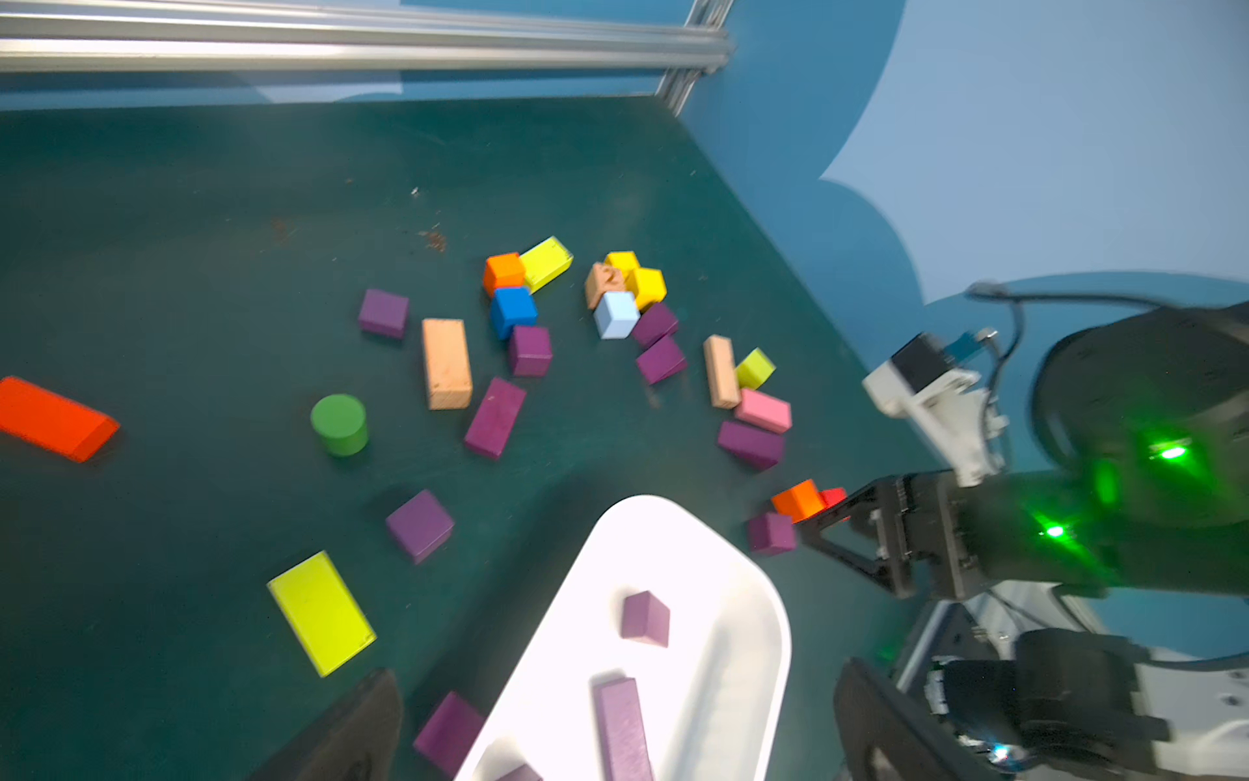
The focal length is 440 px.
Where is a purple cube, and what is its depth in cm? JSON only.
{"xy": [418, 524], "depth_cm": 27.3}
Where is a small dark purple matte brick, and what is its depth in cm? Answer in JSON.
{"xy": [531, 337], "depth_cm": 35.9}
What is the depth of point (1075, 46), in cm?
39.3
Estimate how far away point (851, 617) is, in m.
0.422
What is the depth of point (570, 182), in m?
0.499
